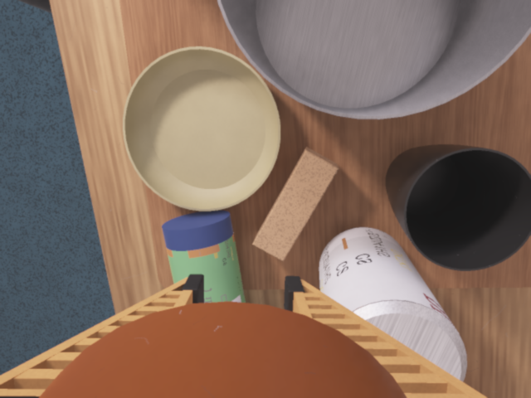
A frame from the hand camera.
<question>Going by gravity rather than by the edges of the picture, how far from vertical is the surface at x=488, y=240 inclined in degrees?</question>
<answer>2°.</answer>
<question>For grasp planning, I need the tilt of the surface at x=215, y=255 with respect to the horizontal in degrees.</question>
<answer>38°.</answer>
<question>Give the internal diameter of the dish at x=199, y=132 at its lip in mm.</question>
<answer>111 mm.</answer>
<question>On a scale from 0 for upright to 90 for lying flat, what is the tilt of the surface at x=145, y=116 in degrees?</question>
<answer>52°.</answer>
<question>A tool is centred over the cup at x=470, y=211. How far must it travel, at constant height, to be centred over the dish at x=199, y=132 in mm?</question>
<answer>161 mm.</answer>
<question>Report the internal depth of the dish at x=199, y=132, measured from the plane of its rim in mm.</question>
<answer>19 mm.</answer>
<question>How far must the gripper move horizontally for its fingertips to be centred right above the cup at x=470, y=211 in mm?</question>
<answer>107 mm.</answer>
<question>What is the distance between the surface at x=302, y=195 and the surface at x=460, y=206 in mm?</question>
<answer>107 mm.</answer>
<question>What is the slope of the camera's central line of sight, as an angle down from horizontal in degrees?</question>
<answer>75°.</answer>
